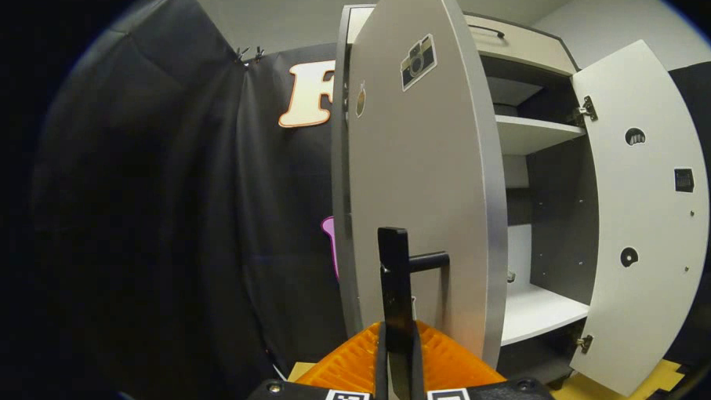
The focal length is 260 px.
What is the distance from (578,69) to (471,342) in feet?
0.97

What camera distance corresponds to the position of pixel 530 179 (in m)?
0.27

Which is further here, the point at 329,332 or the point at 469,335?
the point at 329,332

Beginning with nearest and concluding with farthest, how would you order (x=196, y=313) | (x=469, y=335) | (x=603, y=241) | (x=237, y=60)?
(x=469, y=335)
(x=603, y=241)
(x=196, y=313)
(x=237, y=60)

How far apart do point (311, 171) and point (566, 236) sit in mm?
335

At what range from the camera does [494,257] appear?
95 millimetres

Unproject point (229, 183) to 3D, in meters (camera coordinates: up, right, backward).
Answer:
(0.028, -0.183, -0.329)

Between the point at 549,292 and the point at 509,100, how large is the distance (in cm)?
28.7

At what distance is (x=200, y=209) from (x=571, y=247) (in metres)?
0.45

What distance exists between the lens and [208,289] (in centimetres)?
27.4

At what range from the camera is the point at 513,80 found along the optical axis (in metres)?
0.20

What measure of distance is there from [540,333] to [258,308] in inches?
14.74

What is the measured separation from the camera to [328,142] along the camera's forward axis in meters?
0.34

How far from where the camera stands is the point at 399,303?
110 mm

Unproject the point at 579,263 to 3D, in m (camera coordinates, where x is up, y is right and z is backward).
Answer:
(-0.073, 0.229, -0.174)

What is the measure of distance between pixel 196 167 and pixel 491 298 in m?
0.34

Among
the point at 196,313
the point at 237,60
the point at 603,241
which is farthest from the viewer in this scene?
the point at 237,60

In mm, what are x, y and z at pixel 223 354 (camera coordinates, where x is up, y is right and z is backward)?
(-240, -203, -258)

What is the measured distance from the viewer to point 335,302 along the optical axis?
336 millimetres

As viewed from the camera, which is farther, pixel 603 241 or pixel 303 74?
pixel 303 74

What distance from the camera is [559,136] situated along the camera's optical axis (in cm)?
18.1

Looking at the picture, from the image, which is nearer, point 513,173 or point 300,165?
point 513,173

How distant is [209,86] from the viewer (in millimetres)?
281
